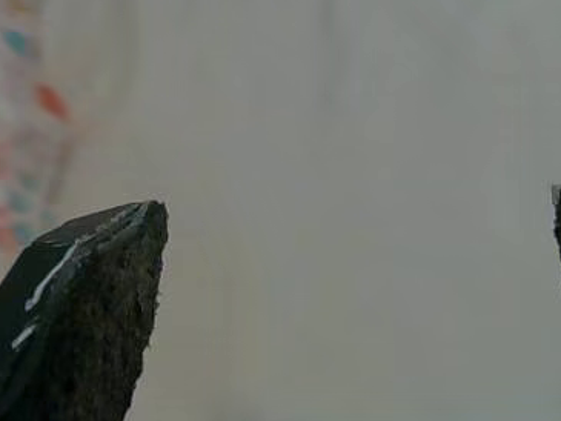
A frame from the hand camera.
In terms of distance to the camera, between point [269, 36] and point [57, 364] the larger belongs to point [269, 36].
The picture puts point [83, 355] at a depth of 0.077 m.
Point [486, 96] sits 0.452 m from the camera.
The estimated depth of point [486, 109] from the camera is 0.446 m.
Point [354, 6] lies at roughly 0.511 m from the camera.
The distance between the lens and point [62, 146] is 0.441 m.
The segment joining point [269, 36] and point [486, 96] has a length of 0.177 m.
